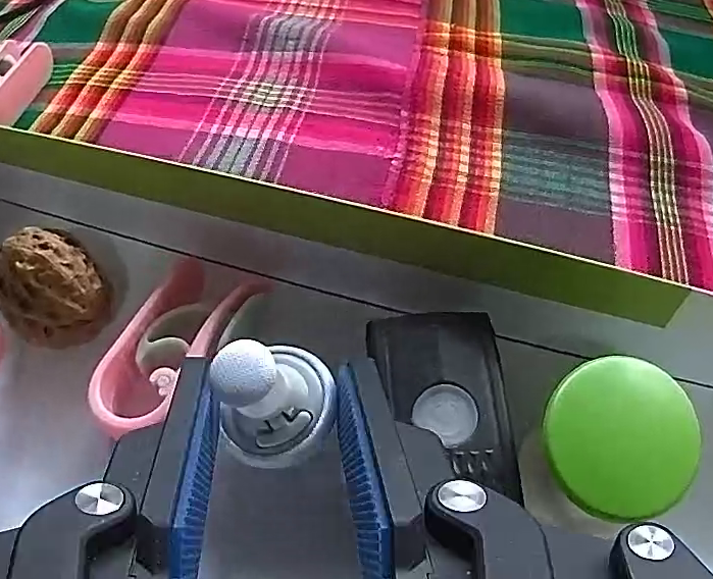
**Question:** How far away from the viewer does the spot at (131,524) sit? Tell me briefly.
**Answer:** That's 7.6 centimetres.

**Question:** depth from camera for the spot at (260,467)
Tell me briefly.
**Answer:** About 13.4 centimetres.

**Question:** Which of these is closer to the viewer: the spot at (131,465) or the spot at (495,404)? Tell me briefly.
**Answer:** Pretty sure it's the spot at (131,465).

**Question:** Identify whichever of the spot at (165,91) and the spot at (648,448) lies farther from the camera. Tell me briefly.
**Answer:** The spot at (165,91) is the farther one.

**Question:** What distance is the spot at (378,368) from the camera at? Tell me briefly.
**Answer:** The spot at (378,368) sits about 12.5 centimetres away.

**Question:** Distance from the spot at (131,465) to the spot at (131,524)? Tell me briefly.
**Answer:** Roughly 1.3 centimetres in a straight line.

